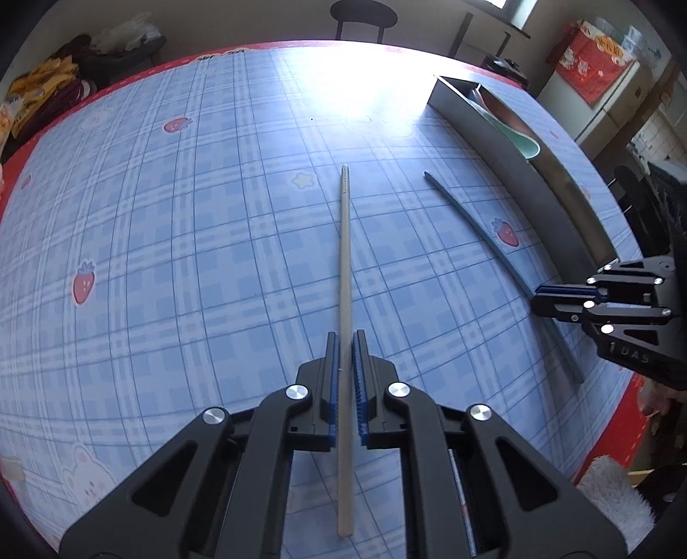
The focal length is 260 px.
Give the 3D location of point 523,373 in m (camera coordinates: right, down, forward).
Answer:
(0.124, 0.067, 0.143)

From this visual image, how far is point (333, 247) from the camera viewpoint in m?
0.156

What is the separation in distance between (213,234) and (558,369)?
268mm

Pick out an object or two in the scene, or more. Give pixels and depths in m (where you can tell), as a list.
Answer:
- chair (363, 19)
- beige chopstick (345, 267): 0.149 m
- blue chopstick (480, 224): 0.187 m

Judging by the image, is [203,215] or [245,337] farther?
[203,215]

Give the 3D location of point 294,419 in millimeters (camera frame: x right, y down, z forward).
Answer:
(-14, 42, 68)

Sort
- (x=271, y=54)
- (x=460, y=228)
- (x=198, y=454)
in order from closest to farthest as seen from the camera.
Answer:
(x=198, y=454)
(x=460, y=228)
(x=271, y=54)

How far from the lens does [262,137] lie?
0.607 ft

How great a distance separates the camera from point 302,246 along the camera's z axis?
0.152 meters

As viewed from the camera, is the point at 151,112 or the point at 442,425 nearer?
the point at 442,425

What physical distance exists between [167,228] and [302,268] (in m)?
0.094

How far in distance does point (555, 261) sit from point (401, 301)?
0.171 metres

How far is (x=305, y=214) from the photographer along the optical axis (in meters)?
0.161

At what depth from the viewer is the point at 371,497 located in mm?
102

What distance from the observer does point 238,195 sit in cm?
15.9

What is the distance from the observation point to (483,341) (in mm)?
148

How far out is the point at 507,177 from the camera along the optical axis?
0.208 metres
